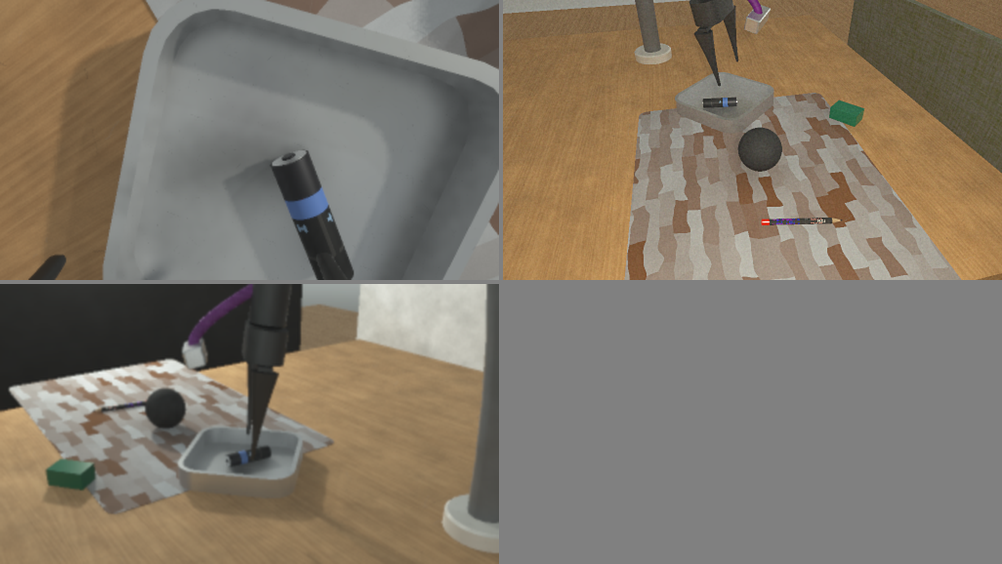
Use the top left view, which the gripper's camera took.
What's the approach distance from the fingertips to the battery? (in cm)
Roughly 2.7 cm.

what's the in-plane offset to the battery from the tool tip's line
(in cm)
5.0 cm right and 0.3 cm up in the tool frame.

